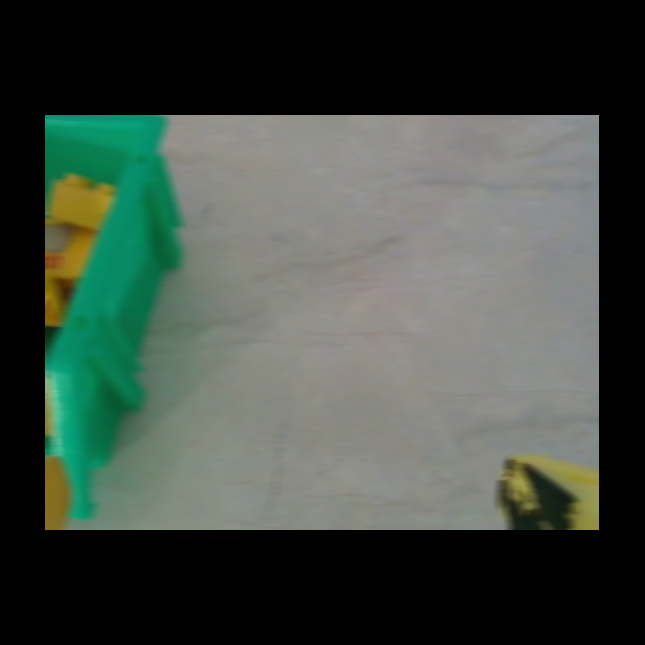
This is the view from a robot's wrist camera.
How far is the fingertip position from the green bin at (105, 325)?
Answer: Approximately 0.100 meters.
